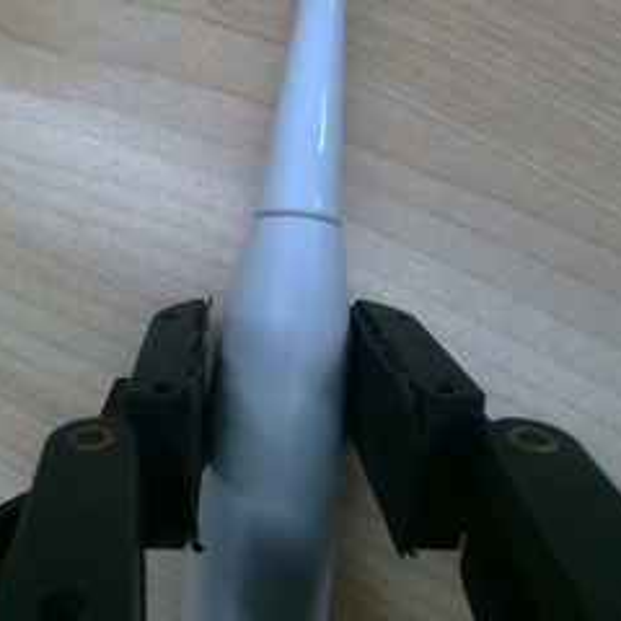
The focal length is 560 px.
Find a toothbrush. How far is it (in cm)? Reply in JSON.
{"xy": [262, 573], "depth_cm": 8.1}
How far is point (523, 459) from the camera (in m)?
0.06
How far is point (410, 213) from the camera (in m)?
0.11
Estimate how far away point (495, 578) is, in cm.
6.4
